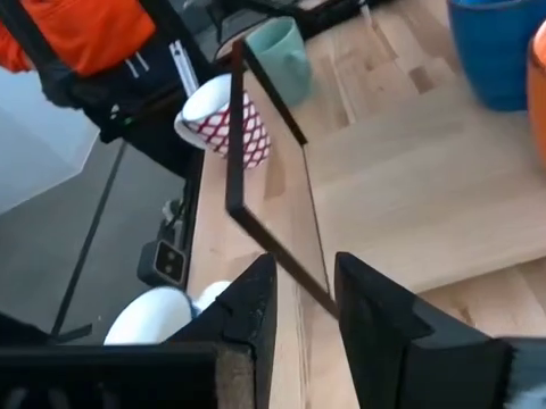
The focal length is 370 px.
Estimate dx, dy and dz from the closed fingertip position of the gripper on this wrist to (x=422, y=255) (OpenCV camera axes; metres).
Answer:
(0.099, 0.018, 0.159)

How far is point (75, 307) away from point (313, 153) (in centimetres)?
205.3

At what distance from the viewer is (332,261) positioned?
0.30 meters

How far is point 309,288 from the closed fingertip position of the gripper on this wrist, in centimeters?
14.0

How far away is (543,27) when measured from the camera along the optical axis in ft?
0.65

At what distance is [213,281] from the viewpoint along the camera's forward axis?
16.24 inches

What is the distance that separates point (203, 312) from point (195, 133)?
0.41m

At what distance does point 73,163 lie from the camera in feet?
10.32

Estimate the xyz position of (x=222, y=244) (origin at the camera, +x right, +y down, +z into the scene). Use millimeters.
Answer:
(-60, 48, 441)

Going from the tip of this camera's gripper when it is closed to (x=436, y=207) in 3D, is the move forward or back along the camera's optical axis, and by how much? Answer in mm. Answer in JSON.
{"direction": "forward", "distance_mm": 177}

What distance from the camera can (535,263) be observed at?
27.1 centimetres

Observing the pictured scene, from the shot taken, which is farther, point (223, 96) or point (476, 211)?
point (223, 96)

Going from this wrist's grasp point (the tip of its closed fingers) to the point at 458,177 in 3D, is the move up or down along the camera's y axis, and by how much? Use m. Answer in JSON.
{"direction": "up", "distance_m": 0.040}

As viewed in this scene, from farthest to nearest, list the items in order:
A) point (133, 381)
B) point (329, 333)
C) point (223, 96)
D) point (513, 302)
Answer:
point (223, 96) → point (329, 333) → point (513, 302) → point (133, 381)

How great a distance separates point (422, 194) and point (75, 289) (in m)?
2.26

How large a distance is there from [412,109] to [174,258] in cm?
30.2

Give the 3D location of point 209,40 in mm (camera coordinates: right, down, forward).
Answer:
(-123, -321, 718)

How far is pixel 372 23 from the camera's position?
592mm

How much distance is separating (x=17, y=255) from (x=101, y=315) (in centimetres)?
142.6

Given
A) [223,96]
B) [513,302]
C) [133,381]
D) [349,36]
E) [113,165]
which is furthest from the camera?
[113,165]

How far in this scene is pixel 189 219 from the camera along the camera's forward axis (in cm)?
50.1

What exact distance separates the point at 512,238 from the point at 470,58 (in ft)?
0.46

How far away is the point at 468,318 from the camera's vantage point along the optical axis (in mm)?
269

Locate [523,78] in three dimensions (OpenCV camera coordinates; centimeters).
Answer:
(18.8, -9.4, 27.5)

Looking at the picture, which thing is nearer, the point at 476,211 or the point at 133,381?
the point at 133,381

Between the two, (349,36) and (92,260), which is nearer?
(349,36)

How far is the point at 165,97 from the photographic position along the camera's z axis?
0.78m
